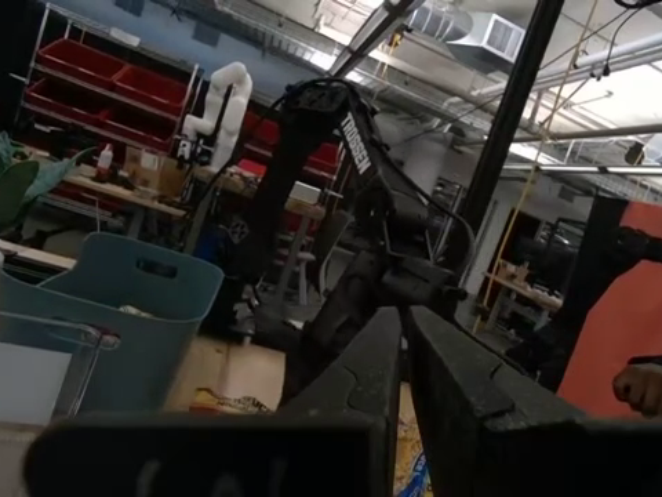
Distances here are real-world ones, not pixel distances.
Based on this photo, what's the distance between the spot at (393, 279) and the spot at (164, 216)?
2.30 m

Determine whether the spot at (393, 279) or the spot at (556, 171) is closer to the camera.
the spot at (393, 279)

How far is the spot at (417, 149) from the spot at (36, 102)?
3.47 m

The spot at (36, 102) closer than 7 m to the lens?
yes

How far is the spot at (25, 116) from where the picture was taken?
3.59 m

